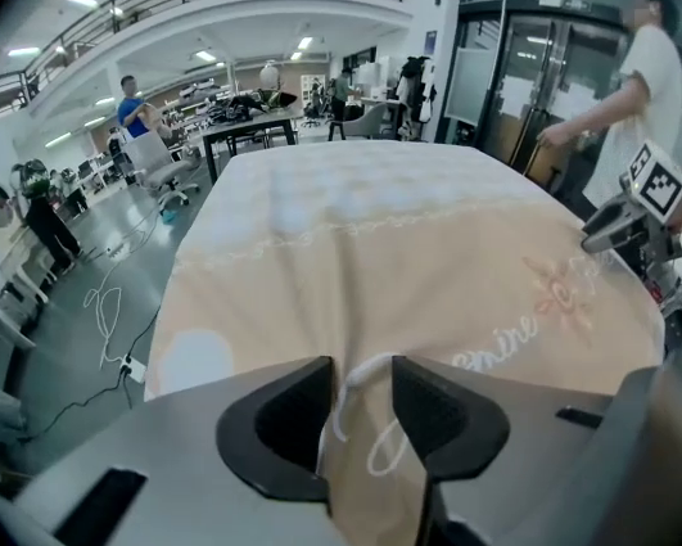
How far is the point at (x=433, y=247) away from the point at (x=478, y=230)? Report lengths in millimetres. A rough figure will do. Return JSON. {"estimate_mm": 79}
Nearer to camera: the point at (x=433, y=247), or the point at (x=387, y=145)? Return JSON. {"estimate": "point at (x=433, y=247)"}
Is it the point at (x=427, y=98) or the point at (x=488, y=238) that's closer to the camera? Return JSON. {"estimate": "point at (x=488, y=238)"}
